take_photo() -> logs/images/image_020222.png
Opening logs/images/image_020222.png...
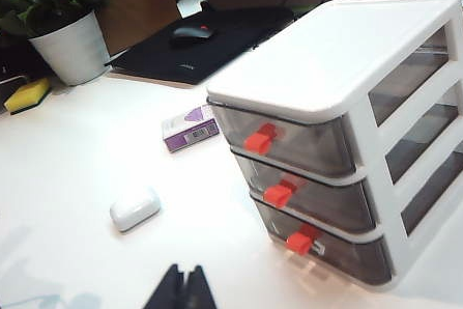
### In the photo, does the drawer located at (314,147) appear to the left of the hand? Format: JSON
{"result": false}

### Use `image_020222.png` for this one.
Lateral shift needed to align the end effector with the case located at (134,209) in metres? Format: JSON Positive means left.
{"left_m": 0.10}

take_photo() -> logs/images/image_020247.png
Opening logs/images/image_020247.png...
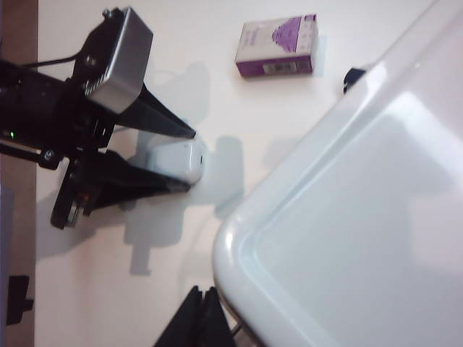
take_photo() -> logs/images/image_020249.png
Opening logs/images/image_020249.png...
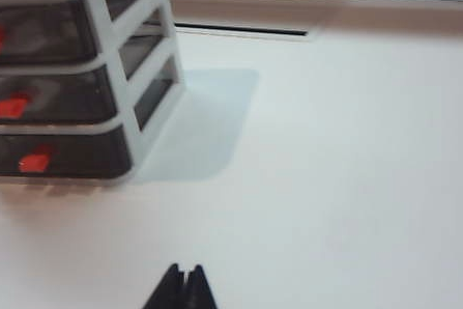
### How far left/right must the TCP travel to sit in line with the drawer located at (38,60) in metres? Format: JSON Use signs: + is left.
{"left_m": 0.12}

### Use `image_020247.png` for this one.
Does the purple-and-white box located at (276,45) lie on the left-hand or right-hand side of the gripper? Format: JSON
{"result": "right"}

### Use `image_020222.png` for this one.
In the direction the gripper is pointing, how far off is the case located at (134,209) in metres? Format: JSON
{"result_m": 0.31}

